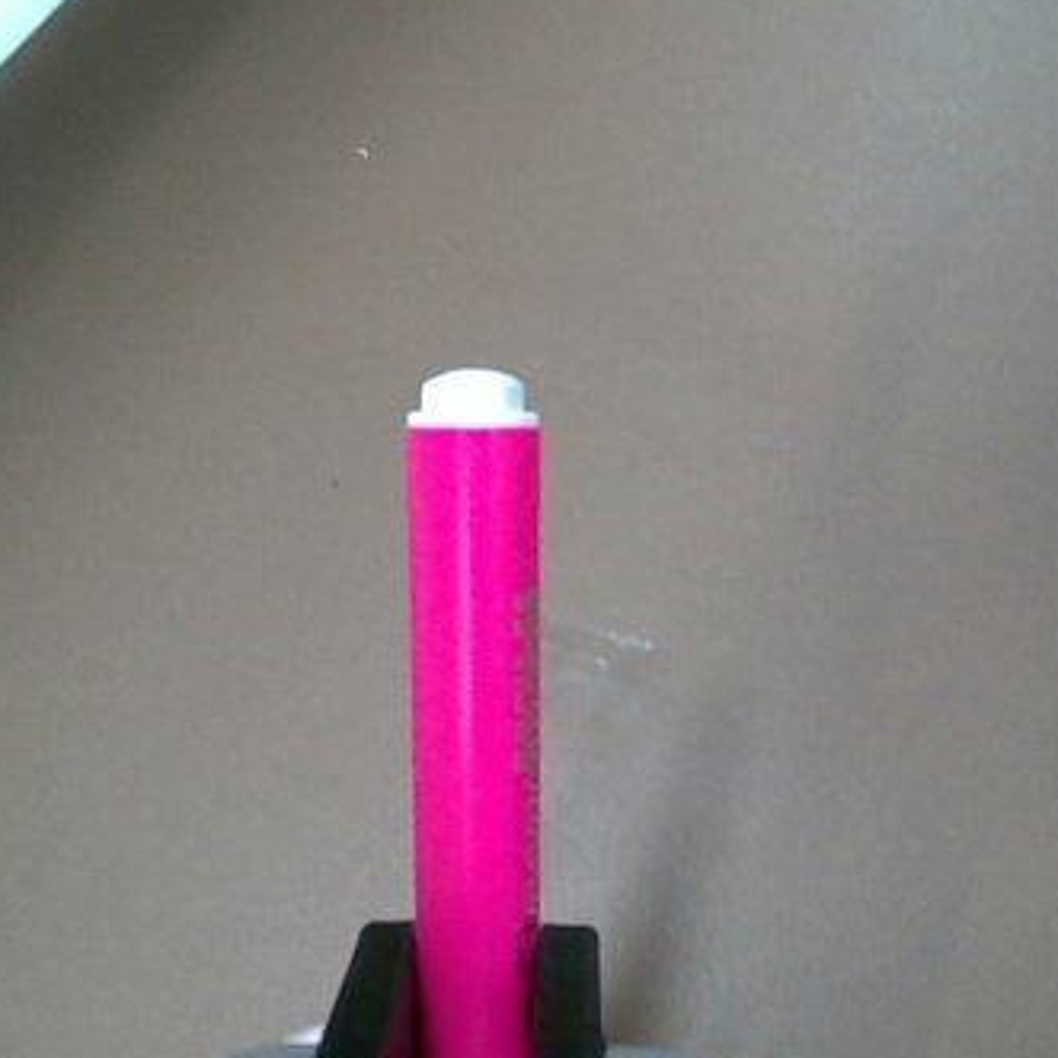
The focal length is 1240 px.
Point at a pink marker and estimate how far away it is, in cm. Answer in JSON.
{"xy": [471, 778], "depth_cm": 13.8}
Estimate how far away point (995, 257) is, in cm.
35.4
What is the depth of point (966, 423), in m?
0.33
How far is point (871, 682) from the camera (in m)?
0.29
